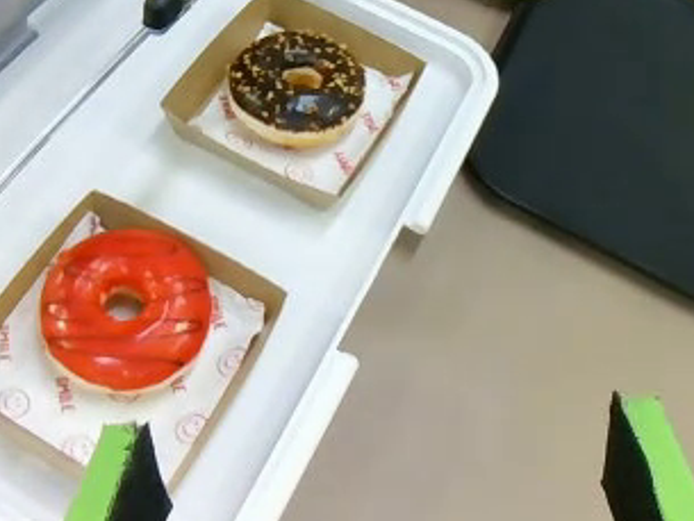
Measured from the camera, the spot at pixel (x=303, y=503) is 43.1 centimetres away.
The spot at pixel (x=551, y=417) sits 48.6 centimetres from the camera.
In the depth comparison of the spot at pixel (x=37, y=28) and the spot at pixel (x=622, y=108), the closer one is the spot at pixel (x=37, y=28).
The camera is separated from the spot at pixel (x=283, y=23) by 58.6 centimetres.
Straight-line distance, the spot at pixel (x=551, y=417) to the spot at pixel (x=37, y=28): 36.9 centimetres.
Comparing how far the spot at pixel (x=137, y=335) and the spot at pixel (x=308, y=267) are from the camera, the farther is the spot at pixel (x=308, y=267).
